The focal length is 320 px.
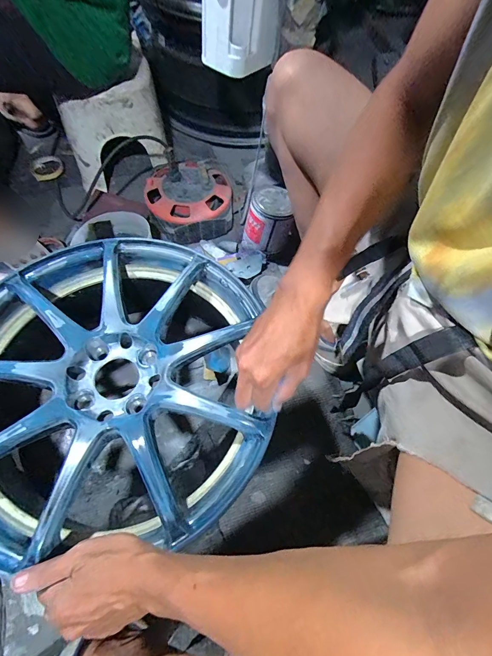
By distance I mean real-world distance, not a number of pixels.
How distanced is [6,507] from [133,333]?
24.6 cm

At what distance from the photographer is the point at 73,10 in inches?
20.63

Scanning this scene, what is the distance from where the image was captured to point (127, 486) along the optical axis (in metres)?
0.52

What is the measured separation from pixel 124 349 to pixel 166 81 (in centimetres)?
77.7

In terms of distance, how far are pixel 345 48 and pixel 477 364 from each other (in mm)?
1450

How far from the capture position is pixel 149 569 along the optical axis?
0.27 m

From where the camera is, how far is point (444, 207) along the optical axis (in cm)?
25.7

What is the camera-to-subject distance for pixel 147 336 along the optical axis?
1.470ft

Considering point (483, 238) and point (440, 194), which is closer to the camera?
point (483, 238)

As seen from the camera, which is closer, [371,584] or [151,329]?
[371,584]

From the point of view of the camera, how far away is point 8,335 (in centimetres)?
46.7

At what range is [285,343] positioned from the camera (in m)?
0.32

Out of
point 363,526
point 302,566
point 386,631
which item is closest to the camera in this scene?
point 386,631

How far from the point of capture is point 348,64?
4.173 feet

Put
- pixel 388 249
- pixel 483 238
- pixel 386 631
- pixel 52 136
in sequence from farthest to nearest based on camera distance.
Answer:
pixel 52 136 → pixel 388 249 → pixel 483 238 → pixel 386 631

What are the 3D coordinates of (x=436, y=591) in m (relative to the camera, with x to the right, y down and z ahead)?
(0.082, 0.114, 0.138)

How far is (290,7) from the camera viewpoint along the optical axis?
1.683ft

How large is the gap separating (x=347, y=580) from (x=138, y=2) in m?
1.23

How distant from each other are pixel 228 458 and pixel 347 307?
0.28 m

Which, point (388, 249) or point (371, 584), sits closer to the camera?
point (371, 584)

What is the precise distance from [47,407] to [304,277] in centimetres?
34.4

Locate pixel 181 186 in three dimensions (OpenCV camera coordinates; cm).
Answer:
(-14.9, -32.8, 73.8)

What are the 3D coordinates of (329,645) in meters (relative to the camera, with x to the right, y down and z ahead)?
(0.038, 0.145, 0.146)
